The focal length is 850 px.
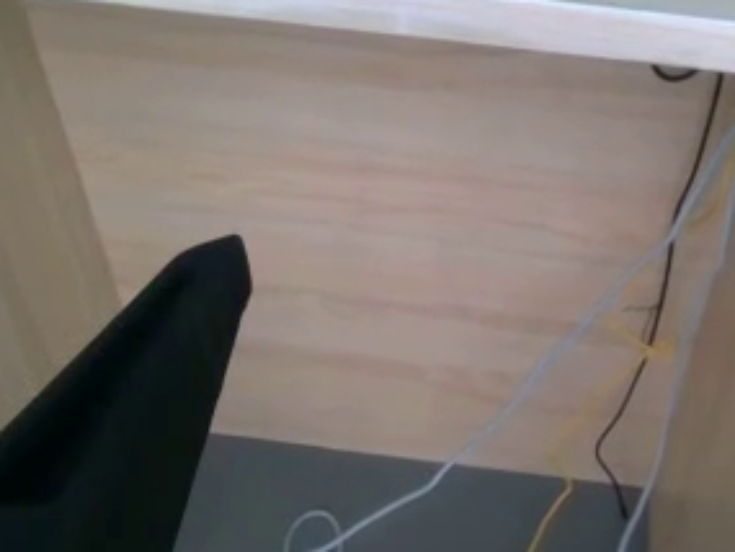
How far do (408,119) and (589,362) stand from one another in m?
0.392

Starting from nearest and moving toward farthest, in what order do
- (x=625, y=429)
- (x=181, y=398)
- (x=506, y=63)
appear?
(x=181, y=398), (x=506, y=63), (x=625, y=429)

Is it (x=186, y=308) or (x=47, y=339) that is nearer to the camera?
(x=186, y=308)

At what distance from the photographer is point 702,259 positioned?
33.93 inches

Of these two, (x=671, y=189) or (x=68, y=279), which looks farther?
(x=68, y=279)

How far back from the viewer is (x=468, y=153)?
0.878 m

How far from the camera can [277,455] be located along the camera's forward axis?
127.7 centimetres

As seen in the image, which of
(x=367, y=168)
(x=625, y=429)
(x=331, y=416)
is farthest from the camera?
(x=331, y=416)

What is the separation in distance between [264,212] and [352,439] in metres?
0.418

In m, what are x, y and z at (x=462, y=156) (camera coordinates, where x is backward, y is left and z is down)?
(-0.883, -0.101, -0.126)

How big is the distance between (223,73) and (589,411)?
2.026 ft

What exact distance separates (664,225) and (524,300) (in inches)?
7.77

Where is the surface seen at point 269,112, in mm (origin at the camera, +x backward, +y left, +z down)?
(-909, 97, -169)

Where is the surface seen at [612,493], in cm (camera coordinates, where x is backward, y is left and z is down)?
(-115.8, -34.6, 30.9)

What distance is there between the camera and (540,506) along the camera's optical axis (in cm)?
116.3

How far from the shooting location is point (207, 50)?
2.883 feet

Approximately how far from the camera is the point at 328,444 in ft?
4.213

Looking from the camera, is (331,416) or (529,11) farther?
(331,416)

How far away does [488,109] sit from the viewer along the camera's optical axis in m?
0.837

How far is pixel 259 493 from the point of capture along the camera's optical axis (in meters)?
1.242

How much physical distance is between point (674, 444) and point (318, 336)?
47.2cm

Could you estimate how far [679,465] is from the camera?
0.938 metres

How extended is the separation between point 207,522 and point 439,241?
1.805ft
